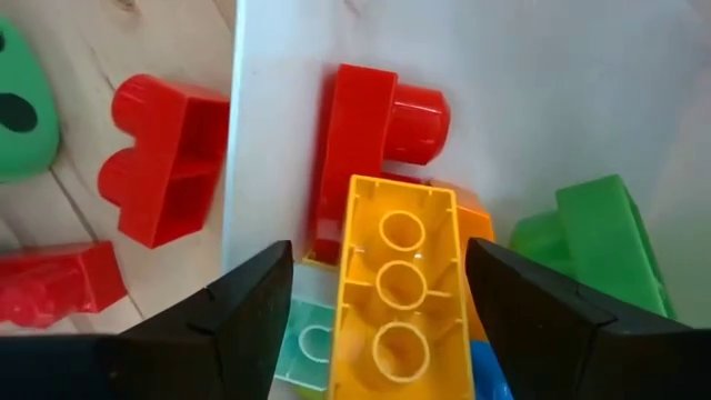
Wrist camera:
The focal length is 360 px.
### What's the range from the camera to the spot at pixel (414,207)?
The camera is separated from the spot at pixel (414,207) by 11.1 cm.

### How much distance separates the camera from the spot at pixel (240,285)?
Along the camera's viewing axis, the spot at pixel (240,285) is 7.5 cm out.

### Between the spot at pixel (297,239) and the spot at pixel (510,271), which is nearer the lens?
When the spot at pixel (510,271) and the spot at pixel (297,239) are compared by distance to the camera, the closer is the spot at pixel (510,271).

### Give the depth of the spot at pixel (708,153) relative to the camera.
From the lens, the spot at pixel (708,153) is about 13.2 cm away.

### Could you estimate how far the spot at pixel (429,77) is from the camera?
Relative to the camera, the spot at pixel (429,77) sits at a depth of 14.0 cm.

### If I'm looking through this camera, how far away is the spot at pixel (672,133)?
From the lens, the spot at pixel (672,133) is about 13.2 cm away.

